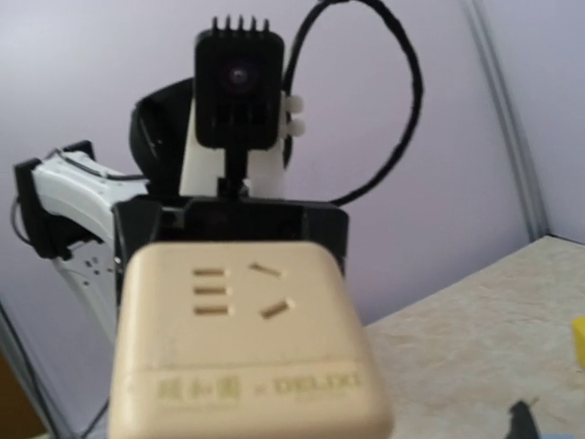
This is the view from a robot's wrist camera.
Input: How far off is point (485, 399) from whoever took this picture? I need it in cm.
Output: 52.8 cm
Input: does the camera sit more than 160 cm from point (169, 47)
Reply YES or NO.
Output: NO
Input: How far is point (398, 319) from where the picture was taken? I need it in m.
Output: 0.808 m
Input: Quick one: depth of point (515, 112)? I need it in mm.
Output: 865 mm
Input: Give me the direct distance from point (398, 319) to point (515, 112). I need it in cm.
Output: 47.3 cm
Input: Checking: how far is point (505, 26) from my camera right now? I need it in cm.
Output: 78.8 cm
